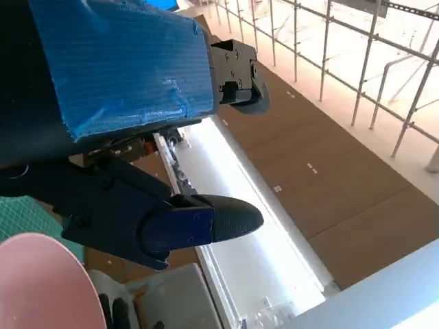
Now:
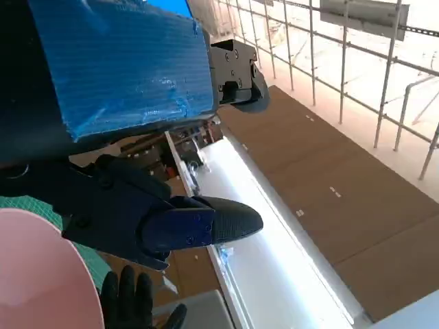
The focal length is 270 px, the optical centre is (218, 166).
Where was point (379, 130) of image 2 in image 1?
[357, 108]
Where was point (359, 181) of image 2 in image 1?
[336, 158]
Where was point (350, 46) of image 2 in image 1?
[334, 21]
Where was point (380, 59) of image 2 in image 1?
[362, 36]
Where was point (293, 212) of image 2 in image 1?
[271, 188]
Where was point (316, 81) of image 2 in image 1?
[298, 57]
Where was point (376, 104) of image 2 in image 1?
[356, 82]
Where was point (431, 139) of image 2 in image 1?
[404, 118]
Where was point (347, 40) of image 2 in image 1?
[331, 15]
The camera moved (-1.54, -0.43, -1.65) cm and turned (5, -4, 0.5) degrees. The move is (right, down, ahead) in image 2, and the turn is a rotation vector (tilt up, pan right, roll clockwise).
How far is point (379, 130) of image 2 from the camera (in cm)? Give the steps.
Same point in image 1: (357, 108)
Lens distortion: small
Without the rotation = (357, 108) rotated by (-5, 4, -0.5) degrees = (379, 129)
Shift in y = 129 - 130 = -1 px, too small to triangulate
Estimated depth ≈ 272.2 cm
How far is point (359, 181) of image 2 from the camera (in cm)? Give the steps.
Same point in image 1: (336, 158)
Lens distortion: small
Without the rotation = (336, 158) rotated by (-5, 4, -0.5) degrees = (359, 181)
Shift in x = 359 - 359 = 0 px, too small to triangulate
Estimated depth ≈ 210.5 cm
